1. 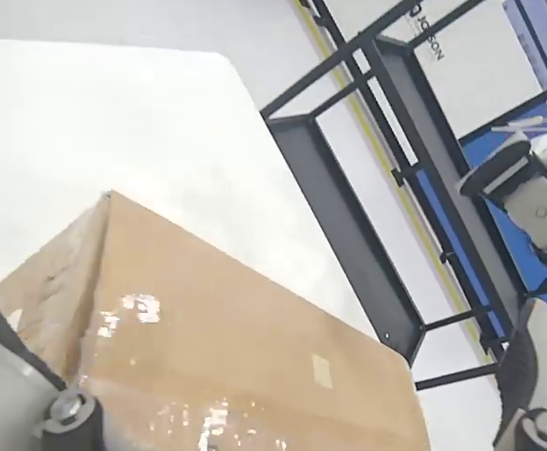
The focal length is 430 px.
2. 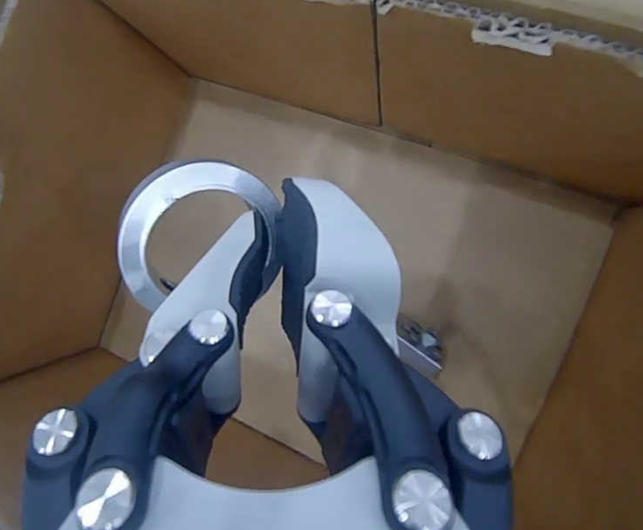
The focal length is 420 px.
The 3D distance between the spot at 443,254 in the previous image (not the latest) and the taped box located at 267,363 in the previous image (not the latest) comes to 2.94 m.
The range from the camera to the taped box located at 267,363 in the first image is 0.24 m.
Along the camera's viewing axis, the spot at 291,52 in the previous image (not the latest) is 2.50 m out.
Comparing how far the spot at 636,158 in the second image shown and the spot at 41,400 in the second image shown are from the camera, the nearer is the spot at 636,158 in the second image shown.
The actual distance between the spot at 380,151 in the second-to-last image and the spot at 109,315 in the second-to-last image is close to 2.96 m.
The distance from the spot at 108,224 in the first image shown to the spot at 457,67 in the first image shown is 2.92 m.
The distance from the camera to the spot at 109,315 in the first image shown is 0.18 m.
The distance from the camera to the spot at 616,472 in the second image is 0.18 m.
